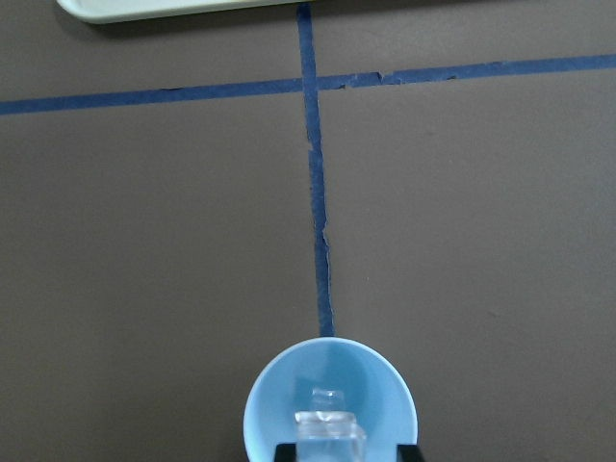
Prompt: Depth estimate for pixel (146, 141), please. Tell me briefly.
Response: Seen from the camera, pixel (146, 141) lies at a depth of 0.304 m.

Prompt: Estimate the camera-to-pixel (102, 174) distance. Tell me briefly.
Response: The estimated depth of pixel (102, 174) from the camera is 0.302 m.

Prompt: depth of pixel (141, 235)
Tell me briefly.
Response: From the viewpoint of this photo, pixel (141, 235) is 0.296 m away.

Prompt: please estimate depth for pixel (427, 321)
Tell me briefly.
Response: From where the picture was taken, pixel (427, 321) is about 0.285 m away.

